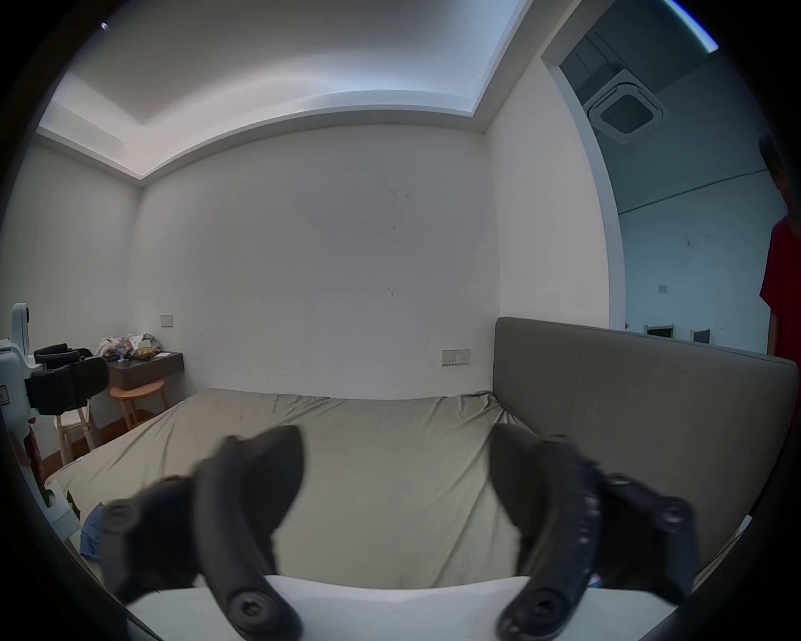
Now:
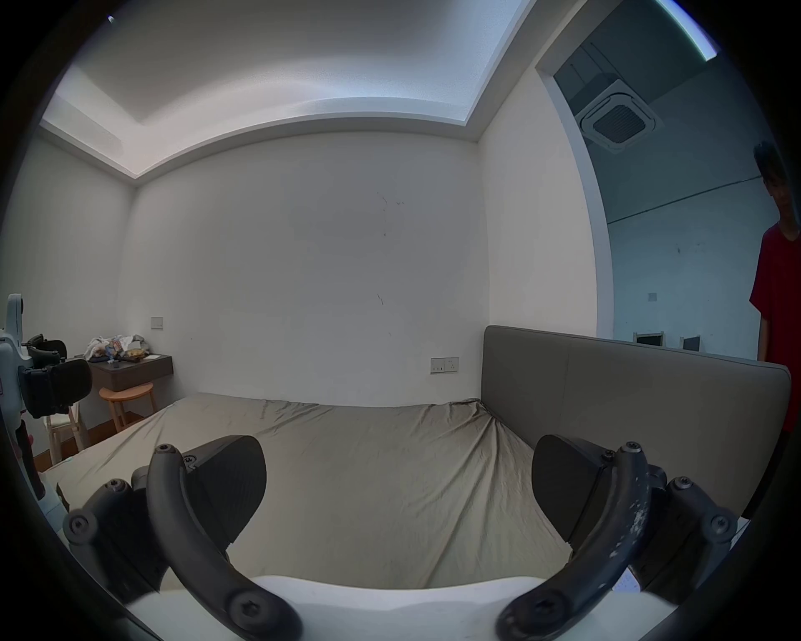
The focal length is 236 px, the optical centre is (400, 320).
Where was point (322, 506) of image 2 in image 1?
[334, 500]
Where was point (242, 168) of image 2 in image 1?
[248, 165]
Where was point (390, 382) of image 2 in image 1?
[402, 375]
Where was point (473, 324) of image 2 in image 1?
[484, 316]
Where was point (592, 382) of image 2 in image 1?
[605, 375]
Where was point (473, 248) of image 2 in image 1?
[483, 239]
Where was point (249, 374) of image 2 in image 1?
[260, 369]
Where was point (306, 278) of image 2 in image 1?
[315, 272]
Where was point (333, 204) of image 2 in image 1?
[341, 198]
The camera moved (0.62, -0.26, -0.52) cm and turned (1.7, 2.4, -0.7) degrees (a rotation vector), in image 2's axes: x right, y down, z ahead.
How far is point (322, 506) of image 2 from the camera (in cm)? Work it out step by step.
In image 1: (334, 500)
Lens distortion: too large to triangulate
Estimated depth ≈ 54.4 cm
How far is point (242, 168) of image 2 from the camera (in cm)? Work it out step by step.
In image 1: (248, 165)
Lens distortion: too large to triangulate
Estimated depth ≈ 123.4 cm
